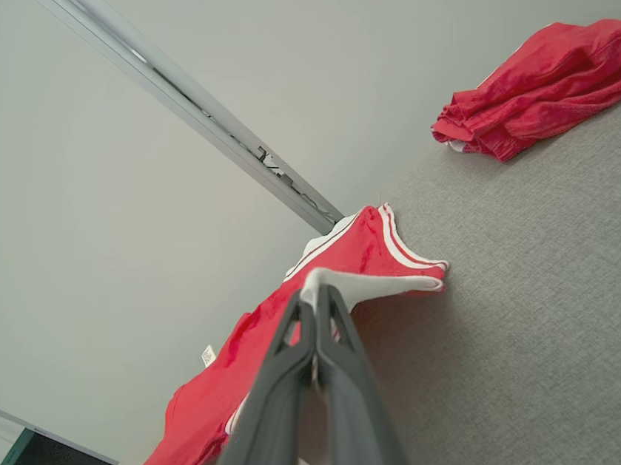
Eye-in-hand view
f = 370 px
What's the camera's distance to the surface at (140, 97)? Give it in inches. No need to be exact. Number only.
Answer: 26
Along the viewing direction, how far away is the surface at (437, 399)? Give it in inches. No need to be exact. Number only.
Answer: 8
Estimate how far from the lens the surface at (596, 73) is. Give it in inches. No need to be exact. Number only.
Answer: 10
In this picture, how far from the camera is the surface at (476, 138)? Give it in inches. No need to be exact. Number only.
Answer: 11
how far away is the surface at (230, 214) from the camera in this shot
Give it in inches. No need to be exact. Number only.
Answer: 31
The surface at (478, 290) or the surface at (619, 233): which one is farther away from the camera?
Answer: surface at (478, 290)
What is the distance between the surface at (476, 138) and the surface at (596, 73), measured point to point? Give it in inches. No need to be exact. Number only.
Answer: 3
